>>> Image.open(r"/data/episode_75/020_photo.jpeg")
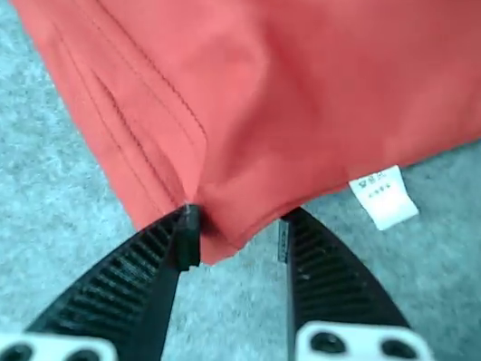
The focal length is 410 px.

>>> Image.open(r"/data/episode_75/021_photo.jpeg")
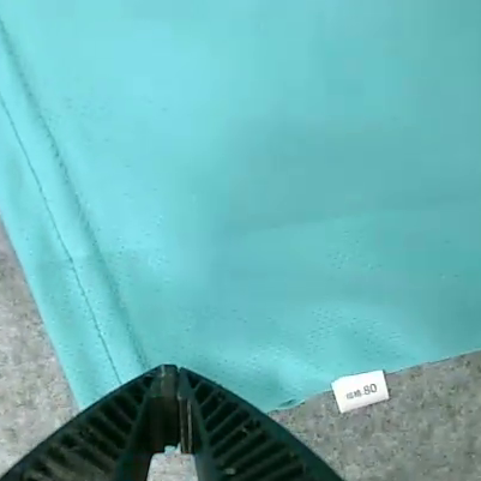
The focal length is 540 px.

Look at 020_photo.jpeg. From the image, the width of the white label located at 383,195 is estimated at 1.5cm.
